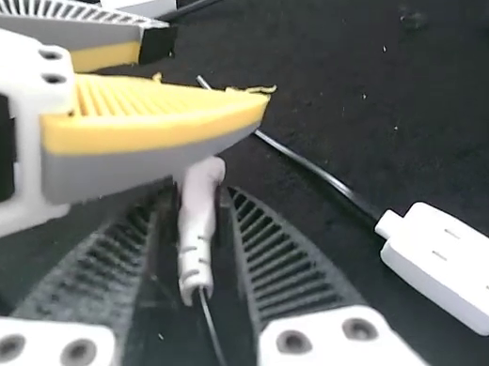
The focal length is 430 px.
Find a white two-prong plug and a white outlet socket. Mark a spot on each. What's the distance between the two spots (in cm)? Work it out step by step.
White two-prong plug: at (197, 236), depth ≈ 11.5 cm
White outlet socket: at (454, 266), depth ≈ 16.3 cm
Gap across the image ≈ 9.7 cm
Depth gap = 16.3 - 11.5 = 4.8 cm
Straight-line distance = √(gap across the image² + depth gap²) = √(9.7² + 4.8²) = 10.8 cm
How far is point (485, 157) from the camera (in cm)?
21.2
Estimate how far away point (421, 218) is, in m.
0.18
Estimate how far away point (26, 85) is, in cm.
8.2
